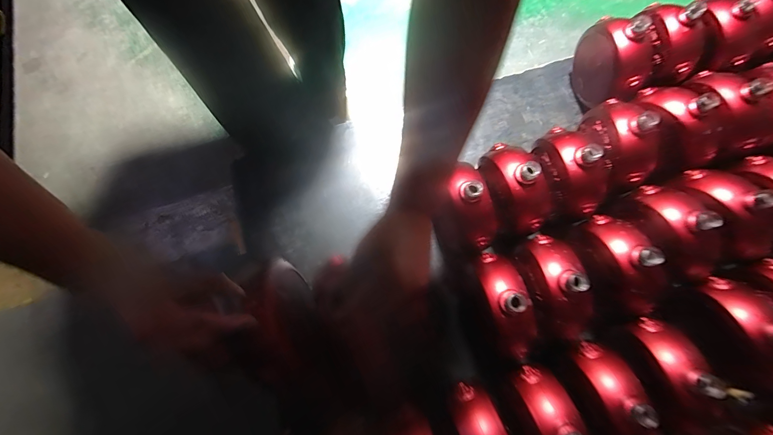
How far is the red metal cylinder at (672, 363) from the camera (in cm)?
41.8
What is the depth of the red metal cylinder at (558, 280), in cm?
45.3
